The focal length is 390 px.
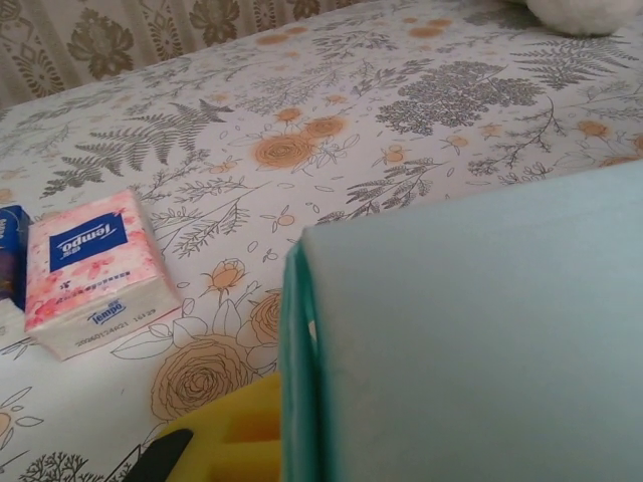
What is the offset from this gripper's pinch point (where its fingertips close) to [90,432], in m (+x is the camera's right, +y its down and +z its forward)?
(-0.087, 0.035, 0.047)

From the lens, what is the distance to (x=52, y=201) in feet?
0.830

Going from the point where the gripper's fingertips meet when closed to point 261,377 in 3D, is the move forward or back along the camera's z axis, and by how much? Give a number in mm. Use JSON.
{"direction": "forward", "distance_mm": 59}

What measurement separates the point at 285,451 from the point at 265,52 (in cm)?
45.7

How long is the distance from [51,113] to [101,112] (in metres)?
0.053

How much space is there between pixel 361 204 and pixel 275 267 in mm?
65

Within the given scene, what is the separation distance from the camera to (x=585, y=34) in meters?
0.388

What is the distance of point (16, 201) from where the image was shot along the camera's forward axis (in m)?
0.256

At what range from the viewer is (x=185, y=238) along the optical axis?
0.216 m

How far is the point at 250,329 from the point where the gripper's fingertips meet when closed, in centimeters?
8.2

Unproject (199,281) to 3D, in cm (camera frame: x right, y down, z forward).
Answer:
(-6.1, 2.0, 19.1)

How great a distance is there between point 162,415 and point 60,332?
2.07 inches

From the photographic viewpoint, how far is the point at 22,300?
165 millimetres

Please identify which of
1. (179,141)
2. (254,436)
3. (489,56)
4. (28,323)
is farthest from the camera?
(489,56)

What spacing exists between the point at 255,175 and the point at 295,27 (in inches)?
13.28

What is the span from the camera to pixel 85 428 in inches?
5.60

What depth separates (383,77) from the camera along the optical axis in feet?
1.178

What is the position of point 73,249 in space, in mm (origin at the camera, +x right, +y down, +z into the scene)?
(-112, 4, 172)

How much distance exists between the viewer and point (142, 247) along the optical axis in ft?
0.558

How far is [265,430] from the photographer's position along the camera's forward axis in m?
0.071

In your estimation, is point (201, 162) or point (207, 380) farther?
point (201, 162)

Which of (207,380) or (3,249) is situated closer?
(207,380)

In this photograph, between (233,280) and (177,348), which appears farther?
(233,280)

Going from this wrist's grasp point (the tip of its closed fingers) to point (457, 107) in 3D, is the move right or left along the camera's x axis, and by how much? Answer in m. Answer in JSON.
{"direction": "right", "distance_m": 0.102}

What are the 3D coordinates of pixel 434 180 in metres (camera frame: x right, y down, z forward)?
(0.066, -0.037, 0.237)

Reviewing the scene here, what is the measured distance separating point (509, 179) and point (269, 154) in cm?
15.7

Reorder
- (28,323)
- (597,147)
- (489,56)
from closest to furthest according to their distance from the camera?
(28,323)
(597,147)
(489,56)
